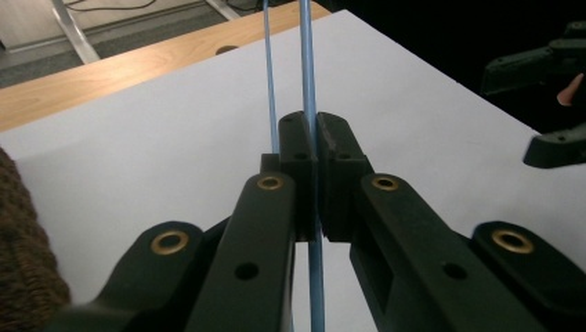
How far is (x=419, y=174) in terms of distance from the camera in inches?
13.88

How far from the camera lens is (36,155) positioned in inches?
11.82

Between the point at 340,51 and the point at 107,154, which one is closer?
the point at 107,154

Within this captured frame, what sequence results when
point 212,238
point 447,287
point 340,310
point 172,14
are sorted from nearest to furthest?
point 447,287
point 212,238
point 340,310
point 172,14

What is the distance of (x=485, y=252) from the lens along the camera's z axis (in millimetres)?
62

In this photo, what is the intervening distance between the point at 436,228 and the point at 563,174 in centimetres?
44.5

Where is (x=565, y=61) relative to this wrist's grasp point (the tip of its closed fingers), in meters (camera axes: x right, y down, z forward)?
(0.176, -0.065, 0.089)

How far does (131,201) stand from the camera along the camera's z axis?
0.935 feet

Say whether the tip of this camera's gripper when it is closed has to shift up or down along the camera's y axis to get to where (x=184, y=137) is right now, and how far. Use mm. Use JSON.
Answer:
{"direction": "up", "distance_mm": 28}

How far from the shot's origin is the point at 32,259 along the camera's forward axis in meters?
0.202

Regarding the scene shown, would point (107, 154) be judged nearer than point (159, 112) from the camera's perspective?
Yes

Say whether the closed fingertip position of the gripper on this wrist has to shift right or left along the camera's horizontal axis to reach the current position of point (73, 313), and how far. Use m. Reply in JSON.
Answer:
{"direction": "left", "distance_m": 0.037}

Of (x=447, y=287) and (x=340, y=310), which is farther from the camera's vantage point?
(x=340, y=310)

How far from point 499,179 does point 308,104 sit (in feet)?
1.151

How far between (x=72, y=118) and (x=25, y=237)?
0.170 meters

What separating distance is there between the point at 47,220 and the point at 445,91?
51.3cm

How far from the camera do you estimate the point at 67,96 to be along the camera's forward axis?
37.9cm

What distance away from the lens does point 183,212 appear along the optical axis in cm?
28.6

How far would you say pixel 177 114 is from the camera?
0.358 meters

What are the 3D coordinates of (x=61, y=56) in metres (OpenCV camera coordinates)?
(-1.032, -0.491, 1.324)

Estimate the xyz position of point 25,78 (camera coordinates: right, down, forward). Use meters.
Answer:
(-1.089, -0.358, 1.212)

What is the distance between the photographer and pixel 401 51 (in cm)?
50.3

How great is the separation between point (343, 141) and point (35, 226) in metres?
0.275

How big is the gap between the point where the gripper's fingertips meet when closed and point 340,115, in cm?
29.9

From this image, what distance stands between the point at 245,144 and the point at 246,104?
6.6cm

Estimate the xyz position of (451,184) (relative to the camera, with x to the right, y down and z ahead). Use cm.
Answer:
(18.5, 2.2, 35.0)

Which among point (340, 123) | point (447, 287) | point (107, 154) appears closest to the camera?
point (447, 287)
